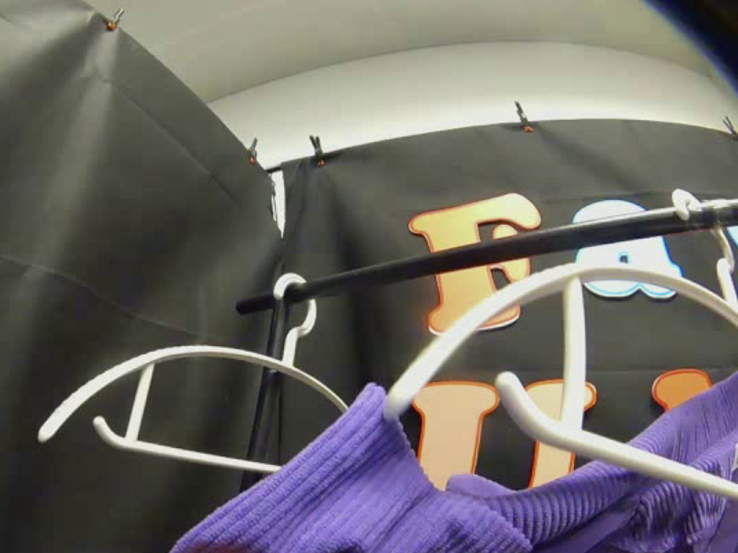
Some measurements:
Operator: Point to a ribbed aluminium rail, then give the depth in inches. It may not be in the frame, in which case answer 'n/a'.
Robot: n/a
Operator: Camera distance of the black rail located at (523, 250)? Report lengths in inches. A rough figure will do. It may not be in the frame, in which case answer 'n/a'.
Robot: 12
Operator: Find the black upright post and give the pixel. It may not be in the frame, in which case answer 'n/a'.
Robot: (265, 395)
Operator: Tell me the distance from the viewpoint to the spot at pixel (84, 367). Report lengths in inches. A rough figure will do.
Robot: 17
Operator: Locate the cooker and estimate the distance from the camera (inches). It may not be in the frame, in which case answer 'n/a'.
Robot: n/a
